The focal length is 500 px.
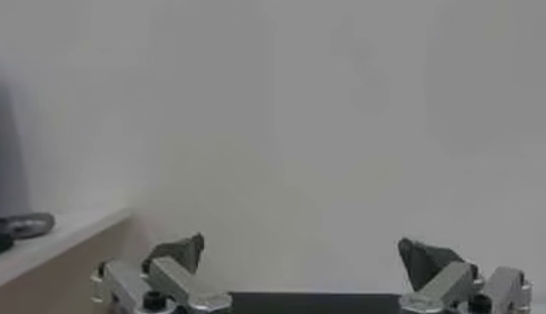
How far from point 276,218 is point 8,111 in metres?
0.48

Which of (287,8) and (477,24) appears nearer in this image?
(477,24)

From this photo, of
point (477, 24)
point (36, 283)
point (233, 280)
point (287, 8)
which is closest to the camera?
point (477, 24)

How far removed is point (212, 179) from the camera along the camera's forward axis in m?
0.75

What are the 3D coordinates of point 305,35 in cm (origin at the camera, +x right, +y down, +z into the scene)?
(4.7, -17.5, 70.0)

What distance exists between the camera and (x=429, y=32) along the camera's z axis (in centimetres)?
66.2

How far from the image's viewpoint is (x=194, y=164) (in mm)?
758

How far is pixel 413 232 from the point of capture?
69.6cm

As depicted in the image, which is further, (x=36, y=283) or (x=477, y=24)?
(x=36, y=283)

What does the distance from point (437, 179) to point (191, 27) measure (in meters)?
0.42

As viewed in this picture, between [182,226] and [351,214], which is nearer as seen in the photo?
[351,214]

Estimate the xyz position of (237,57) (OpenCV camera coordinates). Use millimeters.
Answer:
(-52, -147, 725)

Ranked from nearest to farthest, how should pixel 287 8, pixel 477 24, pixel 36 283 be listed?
pixel 477 24, pixel 287 8, pixel 36 283

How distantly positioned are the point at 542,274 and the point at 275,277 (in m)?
0.37

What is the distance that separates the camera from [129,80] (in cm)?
76.7

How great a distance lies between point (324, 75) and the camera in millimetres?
699

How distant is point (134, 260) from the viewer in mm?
799

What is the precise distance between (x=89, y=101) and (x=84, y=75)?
1.62 inches

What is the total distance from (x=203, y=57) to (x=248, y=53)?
70mm

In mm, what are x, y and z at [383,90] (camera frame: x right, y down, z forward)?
(155, -93, 684)

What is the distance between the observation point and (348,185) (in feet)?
2.33

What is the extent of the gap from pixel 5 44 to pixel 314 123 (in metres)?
0.53

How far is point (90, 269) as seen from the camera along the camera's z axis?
82.0 cm
